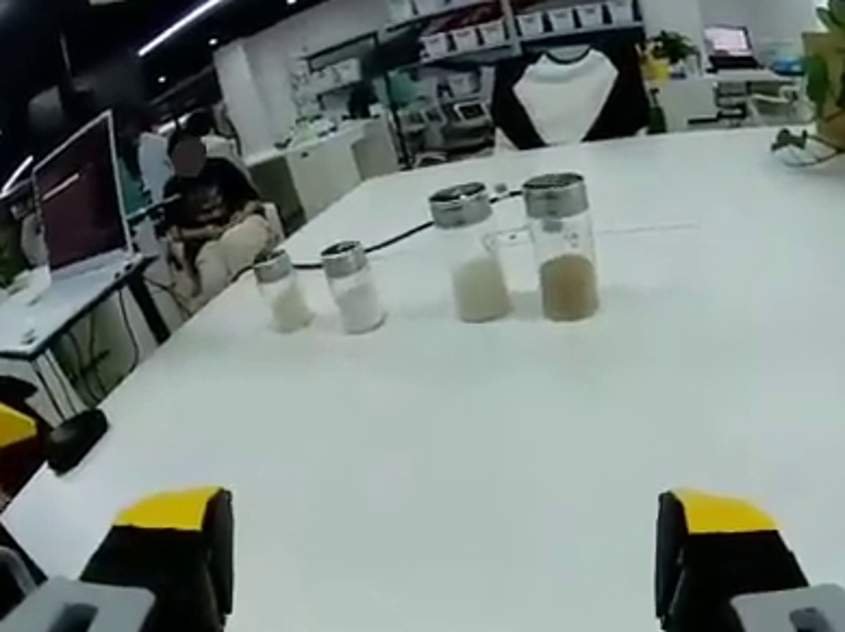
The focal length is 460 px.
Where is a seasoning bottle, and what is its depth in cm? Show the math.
Location: (346, 259)
Edge pixels: (339, 244), (368, 331)
Apparent size = √((368 - 339)² + (331 - 244)²) = 92 px
Real size ≈ 9.5 cm
Distance = focal length · real size / apparent size = 460 · 9.5 / 92 = 47.5 cm
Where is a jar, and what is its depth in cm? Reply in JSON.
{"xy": [559, 205], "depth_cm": 36.1}
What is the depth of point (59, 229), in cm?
63.8
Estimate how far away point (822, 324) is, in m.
0.29
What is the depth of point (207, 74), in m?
4.93
